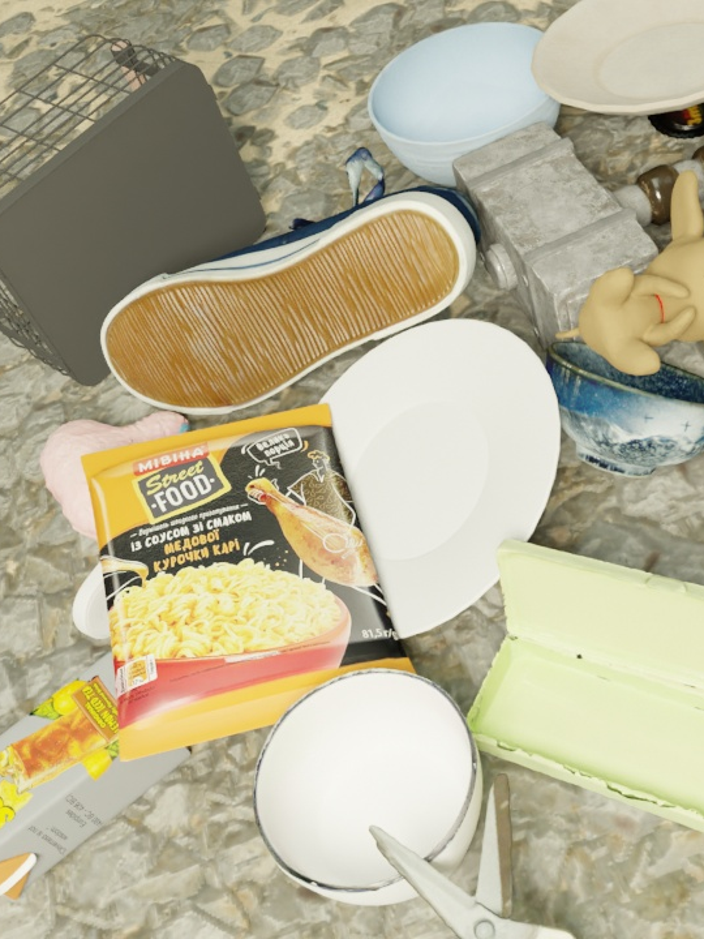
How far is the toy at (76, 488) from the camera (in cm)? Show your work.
Edge pixels: (175, 412), (76, 532)
True size ≈ 10.5 cm
Size in the image = √((175 - 76)² + (532 - 412)²) = 156 px
Focal length ≈ 1200 px
Distance = focal length × true size / size in the image = 1200 × 10.5 / 156 = 80.8 cm
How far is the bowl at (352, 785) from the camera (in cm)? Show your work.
Edge pixels: (369, 668), (369, 906)
True size ≈ 12.0 cm
Size in the image = 906 - 668 = 238 px
Distance = focal length × true size / size in the image = 1200 × 12.0 / 238 = 60.5 cm
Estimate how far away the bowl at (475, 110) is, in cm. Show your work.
Edge pixels: (378, 133), (542, 35)
True size ≈ 14.8 cm
Size in the image = √((542 - 378)² + (133 - 35)²) = 191 px
Distance = focal length × true size / size in the image = 1200 × 14.8 / 191 = 93.0 cm
